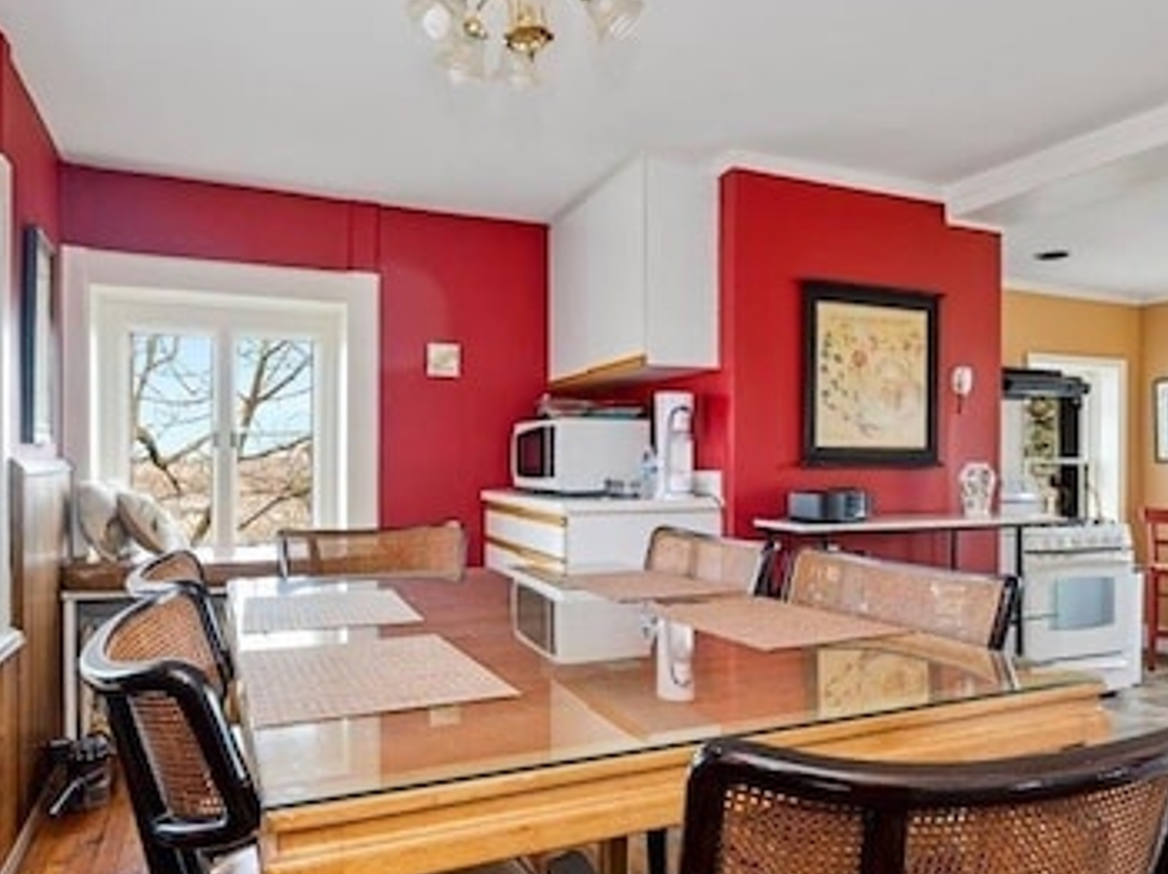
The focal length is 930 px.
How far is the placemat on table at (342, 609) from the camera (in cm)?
195.6
